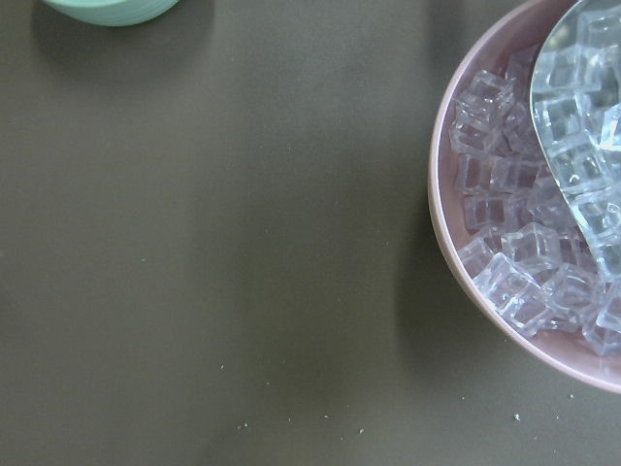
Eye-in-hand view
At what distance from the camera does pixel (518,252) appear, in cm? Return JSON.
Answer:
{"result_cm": 24.7}
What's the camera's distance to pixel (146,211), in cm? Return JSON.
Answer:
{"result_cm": 31.1}
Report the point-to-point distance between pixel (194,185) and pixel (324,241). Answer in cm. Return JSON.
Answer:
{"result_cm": 9.8}
